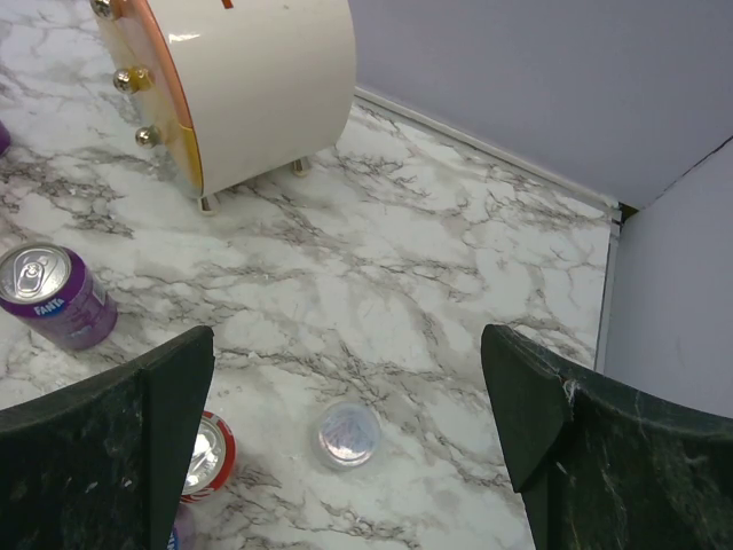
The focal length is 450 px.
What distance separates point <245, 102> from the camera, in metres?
About 0.374 m.

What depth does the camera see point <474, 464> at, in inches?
About 18.3 in.

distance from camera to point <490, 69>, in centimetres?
About 58.4 cm.

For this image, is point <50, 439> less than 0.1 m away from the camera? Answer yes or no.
Yes.

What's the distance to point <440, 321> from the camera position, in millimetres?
About 528 mm.

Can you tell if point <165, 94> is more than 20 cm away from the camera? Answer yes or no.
Yes.

